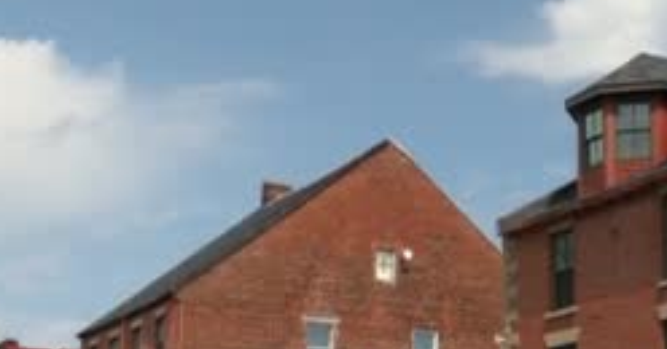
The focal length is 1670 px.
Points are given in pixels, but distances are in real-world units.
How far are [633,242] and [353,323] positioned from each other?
76.1 feet

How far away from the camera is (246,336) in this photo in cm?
5298

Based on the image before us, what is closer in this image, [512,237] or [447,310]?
[512,237]

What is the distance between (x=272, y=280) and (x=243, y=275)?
105cm

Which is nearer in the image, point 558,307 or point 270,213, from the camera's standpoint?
point 558,307

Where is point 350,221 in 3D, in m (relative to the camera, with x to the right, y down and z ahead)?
(0.58, 1.55, 55.07)

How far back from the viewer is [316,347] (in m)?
54.1

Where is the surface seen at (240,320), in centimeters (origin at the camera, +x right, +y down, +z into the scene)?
(-293, 465, 5298)

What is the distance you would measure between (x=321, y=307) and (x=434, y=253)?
4.53m

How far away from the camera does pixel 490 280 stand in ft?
186

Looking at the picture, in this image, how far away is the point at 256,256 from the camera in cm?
5370

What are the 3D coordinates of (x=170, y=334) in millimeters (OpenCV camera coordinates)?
(-5121, 5053, 52874)

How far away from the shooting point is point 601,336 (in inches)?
1280

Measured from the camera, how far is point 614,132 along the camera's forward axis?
110ft

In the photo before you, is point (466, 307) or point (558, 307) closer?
point (558, 307)

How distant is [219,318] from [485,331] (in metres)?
9.14

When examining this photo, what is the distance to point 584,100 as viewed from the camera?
34137 millimetres

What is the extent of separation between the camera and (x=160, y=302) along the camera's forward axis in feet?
177

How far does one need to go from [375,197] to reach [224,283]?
19.8 feet

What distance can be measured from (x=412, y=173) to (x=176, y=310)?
948 cm

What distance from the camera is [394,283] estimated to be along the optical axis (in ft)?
181
